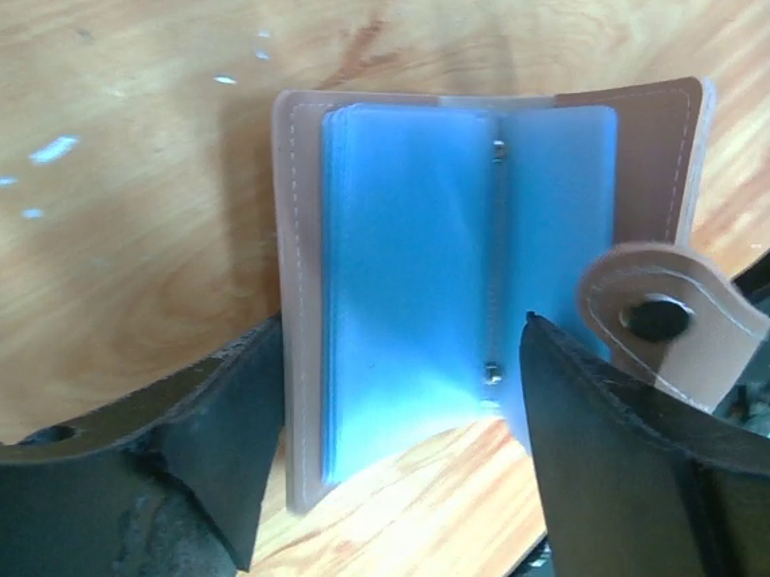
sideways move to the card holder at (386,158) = left by 0.3 cm
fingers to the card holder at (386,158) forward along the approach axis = 2.3 cm
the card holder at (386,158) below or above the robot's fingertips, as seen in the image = above
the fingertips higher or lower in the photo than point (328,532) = higher
